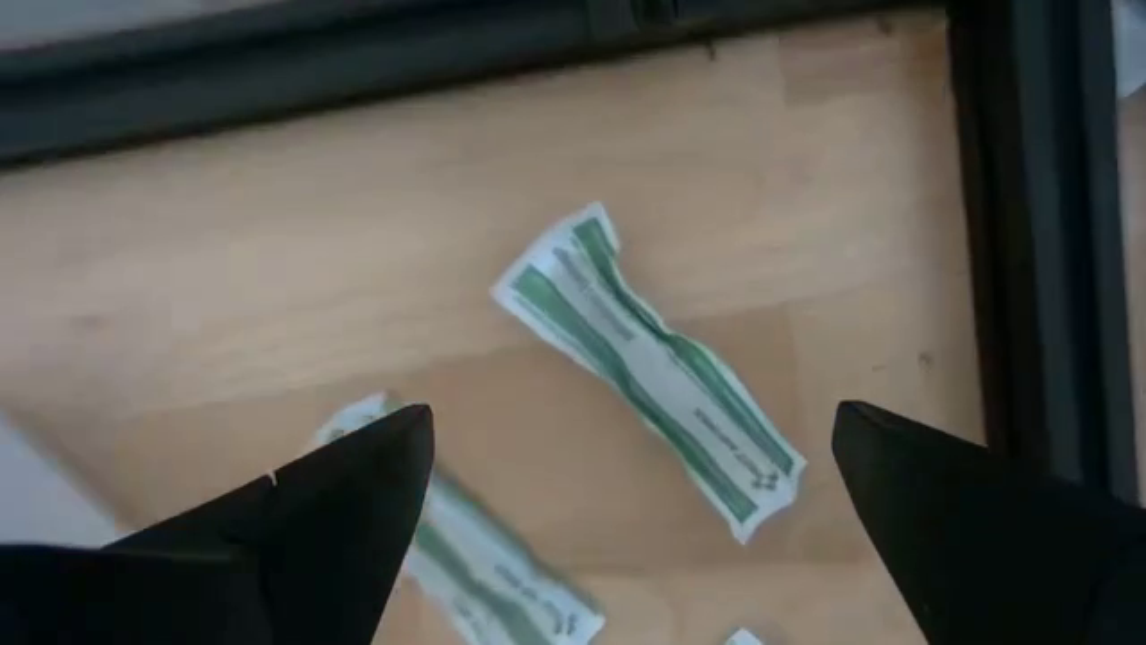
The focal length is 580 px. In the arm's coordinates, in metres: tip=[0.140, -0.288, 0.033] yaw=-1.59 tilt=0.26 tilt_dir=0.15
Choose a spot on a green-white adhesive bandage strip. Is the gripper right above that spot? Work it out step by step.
Green-white adhesive bandage strip: pixel (563, 289)
Where the gripper would land: (624, 385)
Gap right in the image ≈ -0.015 m
Gap up in the image ≈ 0.024 m
Image right, in the arm's axes = (cos(yaw), sin(yaw)) = (cos(-1.59), sin(-1.59)) = (-0.019, -1.000)
Image up, in the arm's axes = (-sin(yaw), cos(yaw)) = (1.000, -0.019)
Move = gap right · image right + gap up · image up = -0.015 · (-0.019, -1.000) + 0.024 · (1.000, -0.019) = (0.024, 0.015) m
Goal = tip + move = (0.140, -0.288) + (0.024, 0.015) = (0.164, -0.273) m
Length of the move = √(0.024² + 0.015²) = 0.028 m
Lined up (within 0.02 m)? 0.028 ≥ 0.02, so no
